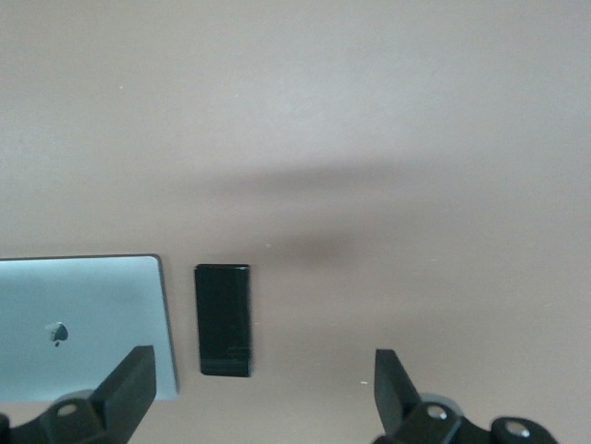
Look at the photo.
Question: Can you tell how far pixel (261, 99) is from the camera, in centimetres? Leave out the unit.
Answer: 43.9

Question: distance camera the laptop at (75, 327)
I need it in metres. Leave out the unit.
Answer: 0.509

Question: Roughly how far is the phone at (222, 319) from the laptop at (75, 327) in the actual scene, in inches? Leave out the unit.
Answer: 8.1

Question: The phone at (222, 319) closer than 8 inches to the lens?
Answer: No.

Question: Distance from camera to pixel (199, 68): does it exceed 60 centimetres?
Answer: No.

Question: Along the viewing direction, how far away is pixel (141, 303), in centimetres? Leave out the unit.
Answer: 49.6

